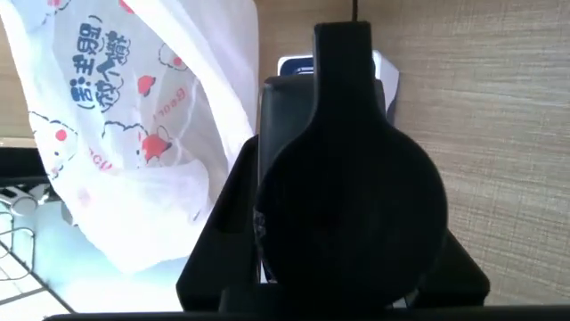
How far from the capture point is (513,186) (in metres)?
0.229

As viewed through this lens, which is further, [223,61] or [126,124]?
[126,124]

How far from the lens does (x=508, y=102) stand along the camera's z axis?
232mm

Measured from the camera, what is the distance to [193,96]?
1.401 ft

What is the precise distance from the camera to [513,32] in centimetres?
23.0

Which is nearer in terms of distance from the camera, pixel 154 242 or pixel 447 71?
pixel 447 71

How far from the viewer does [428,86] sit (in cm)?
26.3

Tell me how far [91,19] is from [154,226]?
0.234 m

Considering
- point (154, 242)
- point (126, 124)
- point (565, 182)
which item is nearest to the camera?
point (565, 182)

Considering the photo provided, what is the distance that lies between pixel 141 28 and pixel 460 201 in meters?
0.396

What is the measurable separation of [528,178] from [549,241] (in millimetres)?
48

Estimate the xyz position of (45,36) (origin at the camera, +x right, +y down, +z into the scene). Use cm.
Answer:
(-22.3, -11.6, 26.9)

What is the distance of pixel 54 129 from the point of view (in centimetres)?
29.1

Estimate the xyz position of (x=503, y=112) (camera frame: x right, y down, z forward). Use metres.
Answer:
(0.177, -0.038, 0.233)

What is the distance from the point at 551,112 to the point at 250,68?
256 millimetres

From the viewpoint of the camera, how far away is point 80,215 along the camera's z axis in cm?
30.6

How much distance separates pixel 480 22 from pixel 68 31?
0.383 m

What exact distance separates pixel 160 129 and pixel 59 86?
0.155 meters

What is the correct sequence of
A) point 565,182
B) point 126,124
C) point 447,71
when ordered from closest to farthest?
1. point 565,182
2. point 447,71
3. point 126,124

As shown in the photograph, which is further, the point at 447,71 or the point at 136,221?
the point at 136,221

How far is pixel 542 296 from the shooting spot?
8.64 inches

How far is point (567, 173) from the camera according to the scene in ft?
0.697

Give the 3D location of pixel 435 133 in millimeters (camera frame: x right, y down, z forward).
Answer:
(136, -24, 259)
